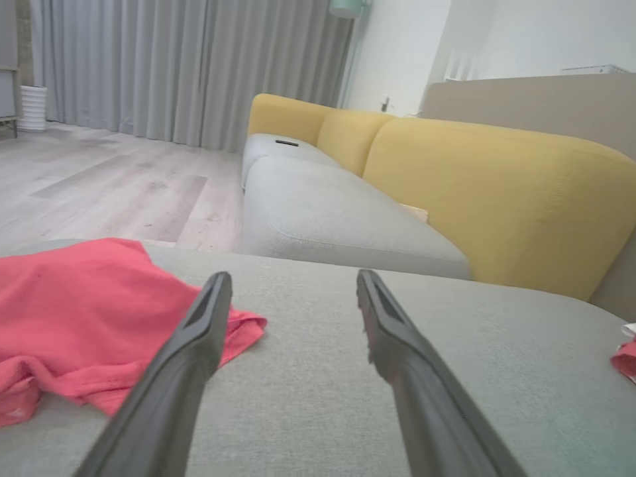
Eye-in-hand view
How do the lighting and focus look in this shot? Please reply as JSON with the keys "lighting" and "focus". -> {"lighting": "bright and even", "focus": "mostly sharp"}
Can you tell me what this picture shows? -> Two dark gripper fingers reach over a grey cushioned surface with a pinkish-red cloth on it, with a yellow-backed sofa, a pale wood floor and grey curtains beyond.
Estimate, in the real 3D scene, the distance from the garment near 67,324 to the surface at 409,63. A rough figure will do. Don't use digits. -> Two hundred forty-three centimetres.
Please report the distance between the lens and the surface at 164,67. A rough figure will do. Don't use digits. -> Three hundred twenty-seven centimetres.
Is the surface at 318,307 more in the foreground than the garment near 67,324? -> No.
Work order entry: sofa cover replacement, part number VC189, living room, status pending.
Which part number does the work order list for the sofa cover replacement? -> The part number listed is VC189.
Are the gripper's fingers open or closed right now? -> The gripper is open, with a clear gap between its two fingers.
